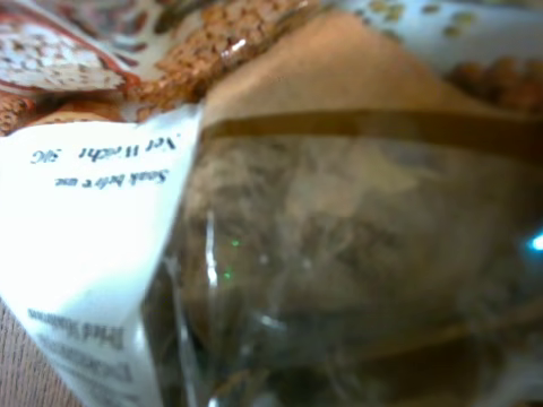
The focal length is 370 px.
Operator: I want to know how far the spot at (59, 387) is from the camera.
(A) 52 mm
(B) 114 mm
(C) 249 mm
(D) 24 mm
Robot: (B)
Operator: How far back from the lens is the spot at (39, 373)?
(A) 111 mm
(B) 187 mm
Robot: (A)
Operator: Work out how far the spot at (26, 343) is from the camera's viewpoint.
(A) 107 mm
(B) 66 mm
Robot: (A)
